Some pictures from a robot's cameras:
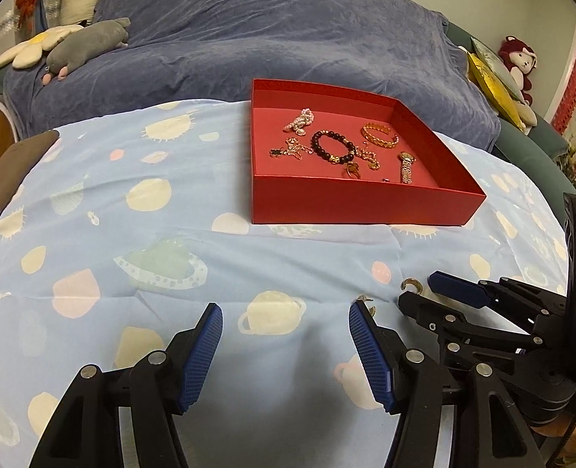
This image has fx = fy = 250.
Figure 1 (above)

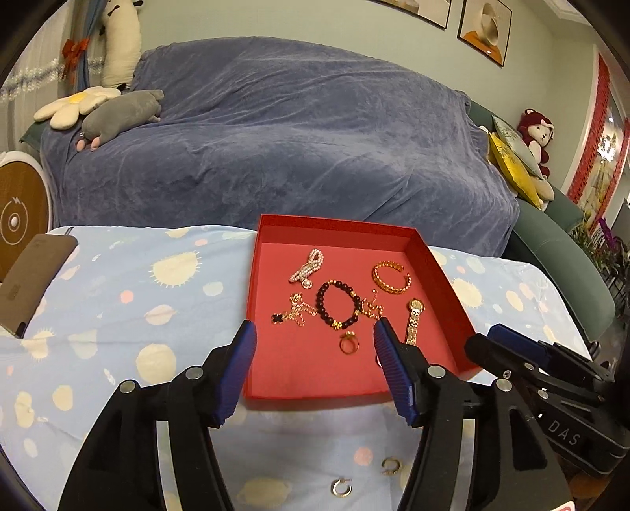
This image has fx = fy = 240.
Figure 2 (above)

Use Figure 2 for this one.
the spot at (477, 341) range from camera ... 123 millimetres
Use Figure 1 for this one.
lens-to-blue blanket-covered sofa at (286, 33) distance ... 837 millimetres
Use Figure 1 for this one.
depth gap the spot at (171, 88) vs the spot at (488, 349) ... 551 millimetres
